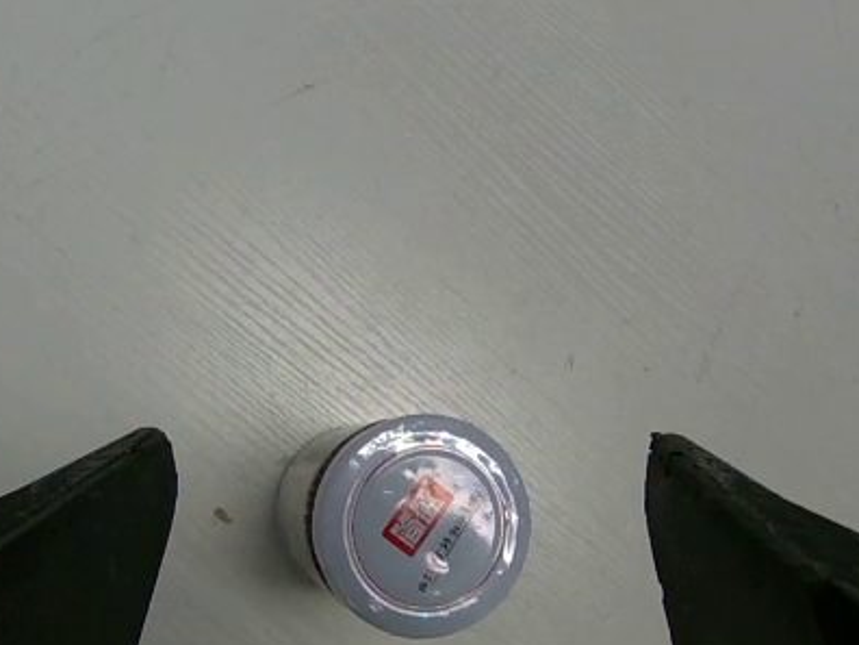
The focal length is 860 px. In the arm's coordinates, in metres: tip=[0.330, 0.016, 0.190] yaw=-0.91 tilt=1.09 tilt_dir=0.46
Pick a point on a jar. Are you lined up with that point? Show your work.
Jar: pixel (419, 524)
Going straight down, the gripper lands at: (259, 477)
Error right in the image ≈ 0.030 m
Error up in the image ≈ -0.015 m
Image right, in the arm's axes = (cos(yaw), sin(yaw)) = (cos(-0.91), sin(-0.91)) = (0.614, -0.790)
Image up, in the arm's axes = (-sin(yaw), cos(yaw)) = (0.790, 0.614)
Move = error right · image right + error up · image up = 0.030 · (0.614, -0.790) + (-0.015) · (0.790, 0.614) = (0.007, -0.033) m
New position = tip + move = (0.330, 0.016) + (0.007, -0.033) = (0.337, -0.017) m
Length of the move = √(0.007² + (-0.033)²) = 0.034 m
Lined up (within 0.02 m)? 0.034 ≥ 0.02, so no
